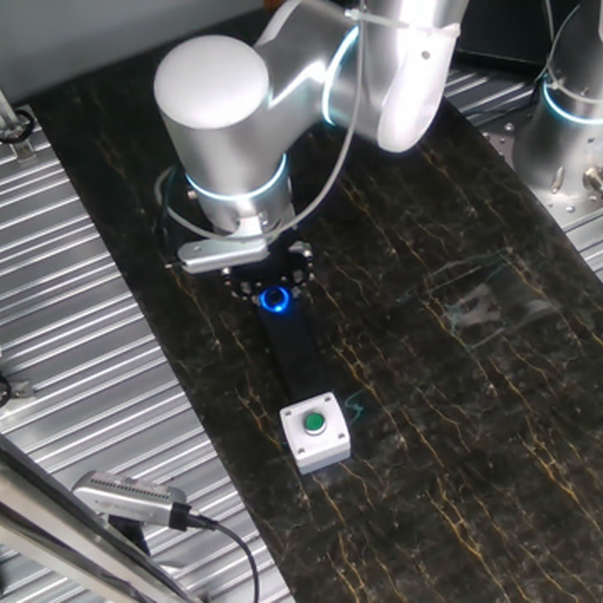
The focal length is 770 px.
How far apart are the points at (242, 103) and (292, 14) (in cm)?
12.5
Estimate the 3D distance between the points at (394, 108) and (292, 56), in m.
0.10
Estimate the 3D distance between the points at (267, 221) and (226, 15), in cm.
22.2
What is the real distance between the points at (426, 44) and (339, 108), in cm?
9.9
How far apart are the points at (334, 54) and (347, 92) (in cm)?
3.5
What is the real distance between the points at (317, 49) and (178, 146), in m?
0.15
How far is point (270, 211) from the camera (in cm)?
78.9
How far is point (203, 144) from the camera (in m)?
0.67
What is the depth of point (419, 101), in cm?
69.0
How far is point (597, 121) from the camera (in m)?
1.08
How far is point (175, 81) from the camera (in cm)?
61.2
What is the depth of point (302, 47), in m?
0.68
